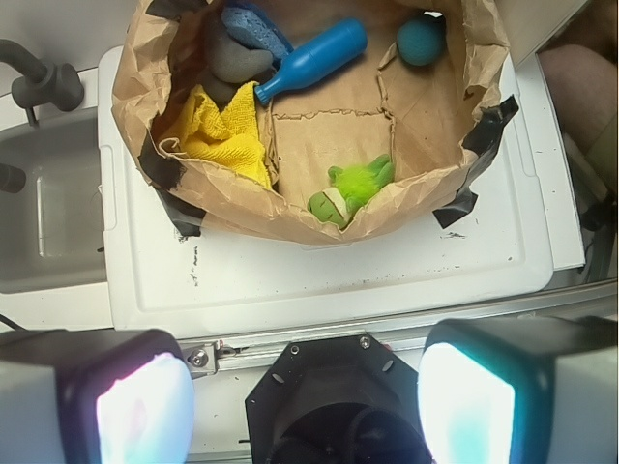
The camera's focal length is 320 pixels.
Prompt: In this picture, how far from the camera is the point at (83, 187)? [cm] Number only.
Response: 31.0

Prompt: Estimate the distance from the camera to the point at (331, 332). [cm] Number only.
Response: 27.4

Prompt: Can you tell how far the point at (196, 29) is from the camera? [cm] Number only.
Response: 24.7

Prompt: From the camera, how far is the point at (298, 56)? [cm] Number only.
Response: 26.8

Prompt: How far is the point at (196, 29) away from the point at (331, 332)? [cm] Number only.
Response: 27.3

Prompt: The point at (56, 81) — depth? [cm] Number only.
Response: 28.6

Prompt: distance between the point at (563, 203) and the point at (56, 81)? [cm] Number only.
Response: 49.4

